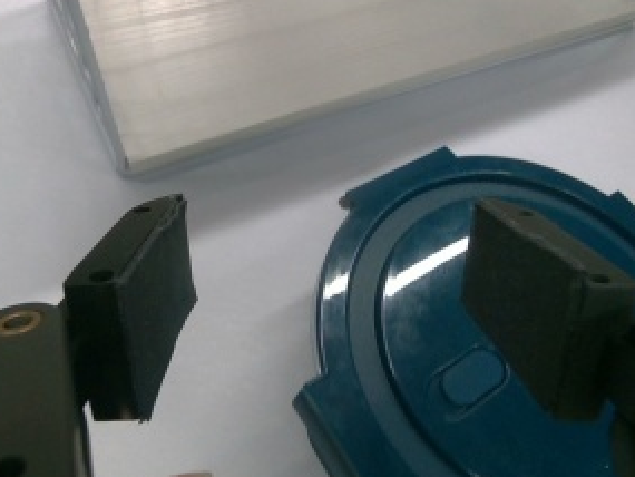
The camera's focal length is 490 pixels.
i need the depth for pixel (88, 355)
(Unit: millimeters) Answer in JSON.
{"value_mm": 76}

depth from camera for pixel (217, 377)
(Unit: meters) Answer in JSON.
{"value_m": 0.204}

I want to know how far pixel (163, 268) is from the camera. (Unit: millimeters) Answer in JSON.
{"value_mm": 93}

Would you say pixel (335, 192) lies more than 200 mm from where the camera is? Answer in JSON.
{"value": true}

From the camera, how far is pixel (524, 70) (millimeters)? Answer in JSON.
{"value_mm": 340}

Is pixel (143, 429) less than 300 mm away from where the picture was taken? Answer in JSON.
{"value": true}

